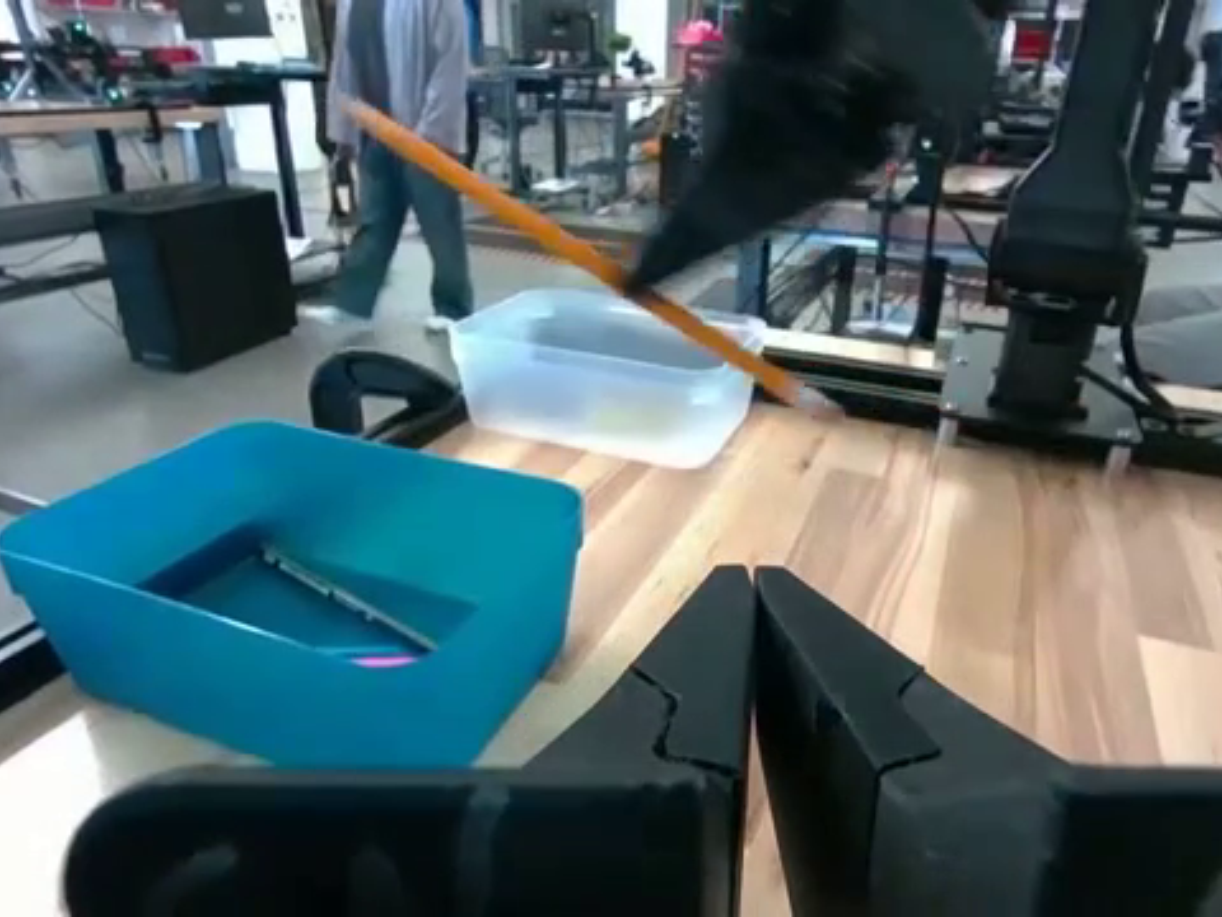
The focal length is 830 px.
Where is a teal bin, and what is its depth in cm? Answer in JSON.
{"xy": [199, 638], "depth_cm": 26.3}
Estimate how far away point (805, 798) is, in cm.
7.7
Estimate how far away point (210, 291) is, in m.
2.96
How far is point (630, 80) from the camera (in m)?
4.94
